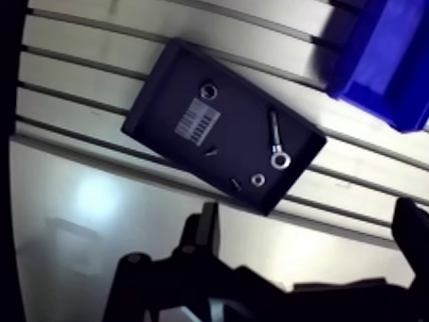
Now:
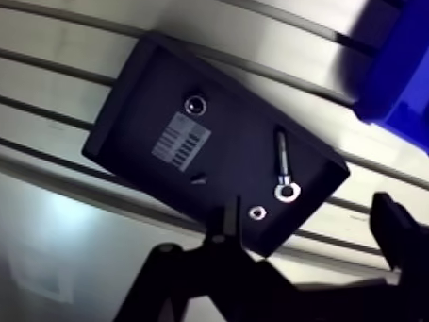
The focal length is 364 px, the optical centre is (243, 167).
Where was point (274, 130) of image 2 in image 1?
[268, 110]
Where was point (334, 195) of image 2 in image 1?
[318, 164]
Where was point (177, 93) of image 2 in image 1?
[195, 83]
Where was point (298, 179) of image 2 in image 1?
[288, 149]
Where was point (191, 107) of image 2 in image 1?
[205, 93]
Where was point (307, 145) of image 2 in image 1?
[294, 122]
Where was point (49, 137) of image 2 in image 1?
[91, 122]
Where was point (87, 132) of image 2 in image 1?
[123, 117]
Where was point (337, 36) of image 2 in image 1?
[311, 38]
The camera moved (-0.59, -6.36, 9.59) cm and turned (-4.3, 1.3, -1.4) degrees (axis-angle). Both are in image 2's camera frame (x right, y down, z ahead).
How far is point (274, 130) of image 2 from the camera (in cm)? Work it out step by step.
Same point in image 1: (268, 110)
Lens distortion: small
Without the rotation = (268, 110) rotated by (4.3, -1.3, 1.4) degrees = (262, 82)
Shift in y = 82 − 130 = -48 px
Pixels from centre = 82 − 167 = -85 px
Depth = (focal length × move down − pixels from centre × move ahead) / shift = (364 × (-6.36) − (-85) × 9.59) / (-48) = (-2315.04 − (-815.15)) / (-48) = -1499.89 / (-48) = 31.2 cm
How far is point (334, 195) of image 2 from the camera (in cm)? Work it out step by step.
Same point in image 1: (318, 164)
Lens distortion: small
Without the rotation = (318, 164) rotated by (4.3, -1.3, 1.4) degrees = (310, 138)
Shift in y = 138 − 195 = -57 px
Pixels from centre = 138 − 167 = -29 px
Depth = (focal length × move down − pixels from centre × move ahead) / shift = (364 × (-6.36) − (-29) × 9.59) / (-57) = (-2315.04 − (-278.11)) / (-57) = -2036.93 / (-57) = 35.7 cm
